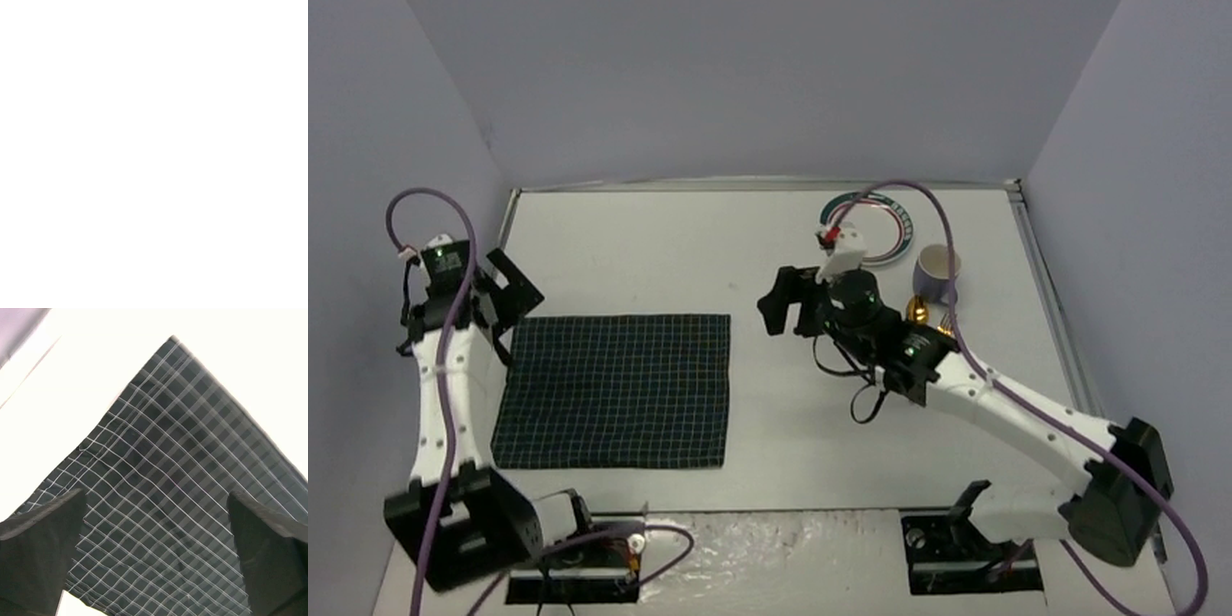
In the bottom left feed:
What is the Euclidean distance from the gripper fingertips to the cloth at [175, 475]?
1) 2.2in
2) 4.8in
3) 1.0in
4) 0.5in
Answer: 2
